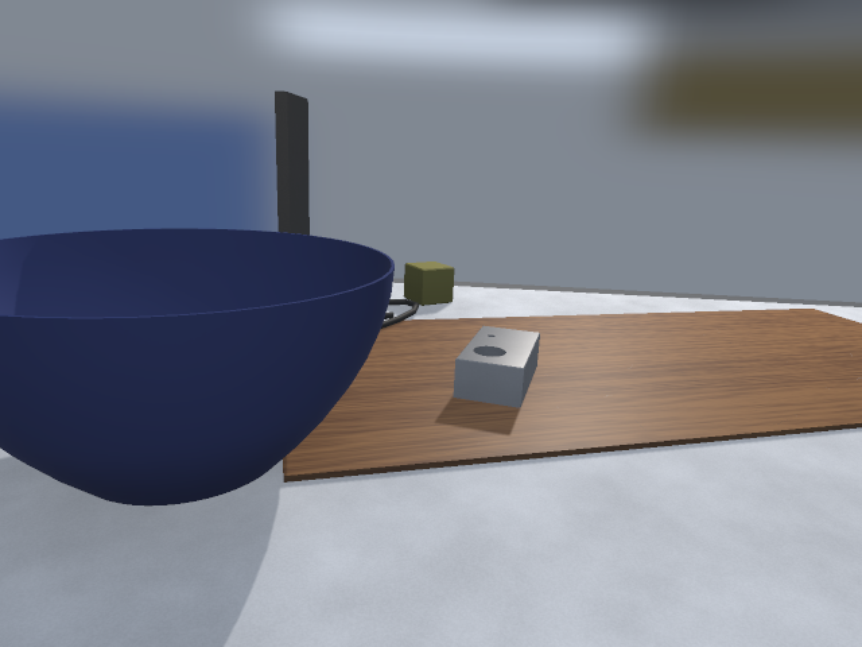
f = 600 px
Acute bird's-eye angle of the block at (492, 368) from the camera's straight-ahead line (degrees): 16
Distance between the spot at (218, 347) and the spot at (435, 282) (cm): 36.6
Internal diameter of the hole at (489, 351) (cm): 1.8
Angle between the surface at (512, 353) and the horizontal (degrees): 1
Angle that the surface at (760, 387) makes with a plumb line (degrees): 90
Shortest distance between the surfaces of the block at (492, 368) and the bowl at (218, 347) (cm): 6.4
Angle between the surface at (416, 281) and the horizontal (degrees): 90
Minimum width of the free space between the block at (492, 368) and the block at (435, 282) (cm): 14.5
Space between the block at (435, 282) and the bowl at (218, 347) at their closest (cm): 21.1
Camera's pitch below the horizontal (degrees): 16
